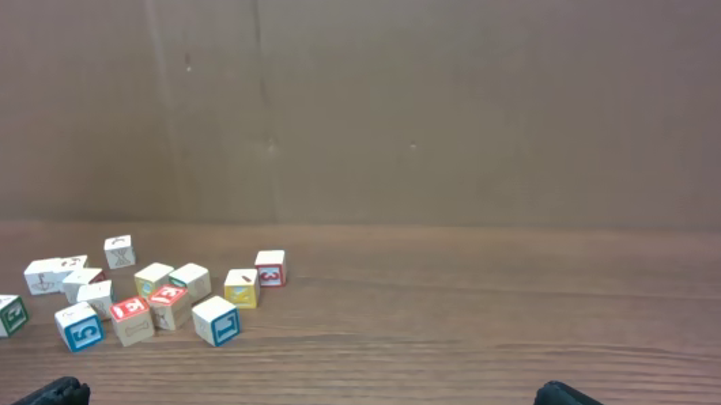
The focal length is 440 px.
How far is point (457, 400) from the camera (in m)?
0.331
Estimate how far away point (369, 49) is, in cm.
52.9
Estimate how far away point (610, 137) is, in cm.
53.2
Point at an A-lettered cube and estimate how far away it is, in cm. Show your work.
Position in the image: (76, 318)
Edges: (71, 306), (88, 346)
Apparent size = √((88 - 71)² + (346 - 306)²) = 43 px
Actual size ≈ 4.1 cm
Distance = focal length · actual size / apparent size = 440 · 4.1 / 43 = 42.0 cm
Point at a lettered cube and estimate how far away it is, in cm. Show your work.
Position in the image: (170, 298)
Edges: (165, 286), (177, 328)
Apparent size = √((177 - 165)² + (328 - 286)²) = 44 px
Actual size ≈ 4.3 cm
Distance = focal length · actual size / apparent size = 440 · 4.3 / 44 = 43.0 cm
